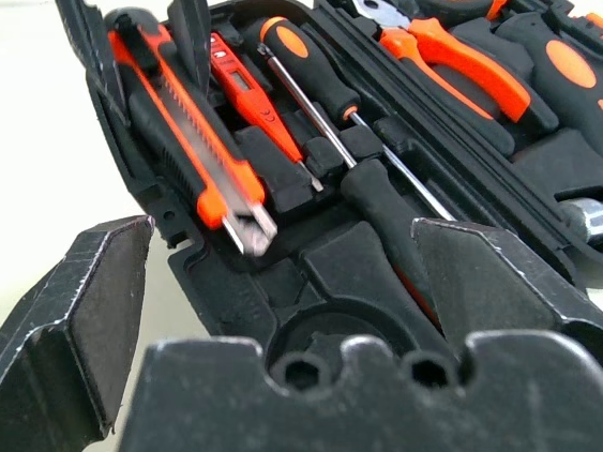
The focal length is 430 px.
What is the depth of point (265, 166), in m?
0.200
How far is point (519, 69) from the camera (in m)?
0.239
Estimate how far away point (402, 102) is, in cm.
21.9
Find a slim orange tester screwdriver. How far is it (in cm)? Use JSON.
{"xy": [242, 88], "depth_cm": 23.0}
